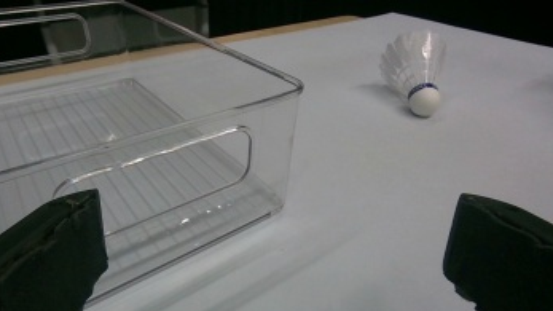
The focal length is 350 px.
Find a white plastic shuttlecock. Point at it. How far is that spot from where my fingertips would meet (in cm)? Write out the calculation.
Where the fingertips would meet: at (271, 214), depth ≈ 11.4 cm
White plastic shuttlecock: at (411, 59), depth ≈ 32.5 cm
Forward = object depth − fingertip depth = 32.5 − 11.4 = 21.1 cm
Right of the fingertips ≈ 15.1 cm
Down from the fingertips ≈ -13.2 cm
Distance = √(forward² + right² + down²) = √(21.1² + 15.1² + (-13.2)²) = 29.1 cm
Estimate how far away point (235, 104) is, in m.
0.224
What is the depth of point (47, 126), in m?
0.282
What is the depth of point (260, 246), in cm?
19.1
